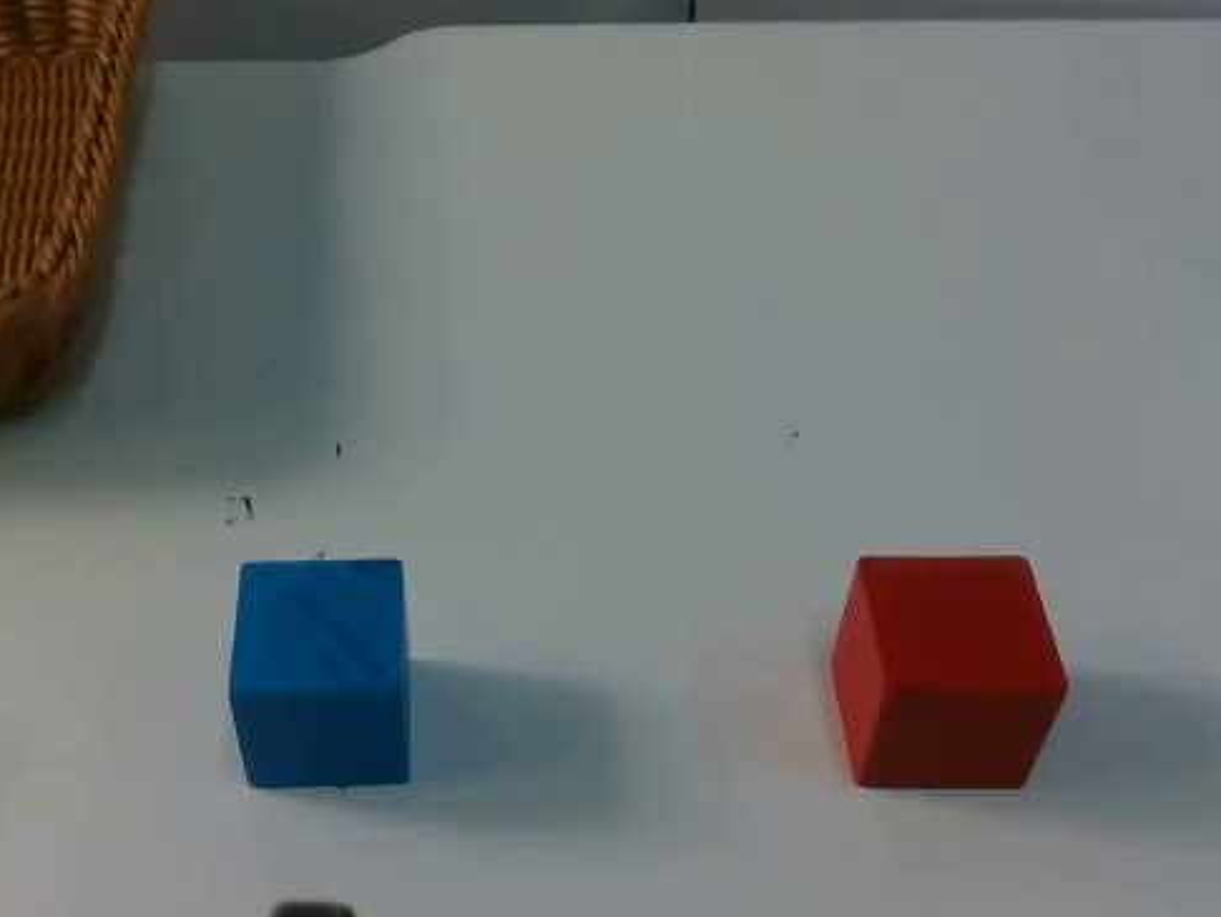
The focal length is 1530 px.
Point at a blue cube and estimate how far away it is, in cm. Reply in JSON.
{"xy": [322, 669], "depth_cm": 42.9}
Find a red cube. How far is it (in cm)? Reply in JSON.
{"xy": [948, 669], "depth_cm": 42.0}
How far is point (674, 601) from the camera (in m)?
0.506
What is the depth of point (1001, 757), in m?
0.442
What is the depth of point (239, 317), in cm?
61.2
